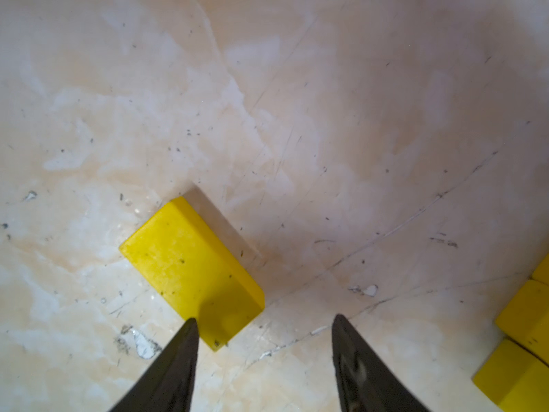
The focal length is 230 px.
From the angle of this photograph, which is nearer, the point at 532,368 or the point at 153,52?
the point at 153,52

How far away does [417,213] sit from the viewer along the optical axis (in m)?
0.125

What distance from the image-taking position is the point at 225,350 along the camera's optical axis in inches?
4.71

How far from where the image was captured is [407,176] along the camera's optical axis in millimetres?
122

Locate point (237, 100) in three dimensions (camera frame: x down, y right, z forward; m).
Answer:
(-0.046, -0.018, 0.107)

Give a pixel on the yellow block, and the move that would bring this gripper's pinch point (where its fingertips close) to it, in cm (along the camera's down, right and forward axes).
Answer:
(188, 264), offset (-2.7, -3.2, 0.1)

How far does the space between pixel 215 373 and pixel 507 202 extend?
17.6 cm

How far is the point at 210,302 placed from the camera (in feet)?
0.327

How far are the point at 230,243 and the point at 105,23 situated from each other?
4.22 inches

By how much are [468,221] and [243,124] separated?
0.416 feet

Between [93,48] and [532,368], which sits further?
[532,368]

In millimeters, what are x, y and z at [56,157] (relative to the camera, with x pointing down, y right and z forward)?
(-21, -100, 99)

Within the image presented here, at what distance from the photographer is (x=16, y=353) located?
0.106 m

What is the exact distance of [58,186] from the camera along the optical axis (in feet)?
0.330

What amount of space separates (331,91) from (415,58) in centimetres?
4.4

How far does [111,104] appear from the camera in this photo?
100mm

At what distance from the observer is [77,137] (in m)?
0.099

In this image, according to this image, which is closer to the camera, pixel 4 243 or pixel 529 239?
pixel 4 243

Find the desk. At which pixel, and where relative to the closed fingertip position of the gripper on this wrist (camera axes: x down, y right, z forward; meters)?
[360, 106], offset (-0.095, 0.046, 0.019)
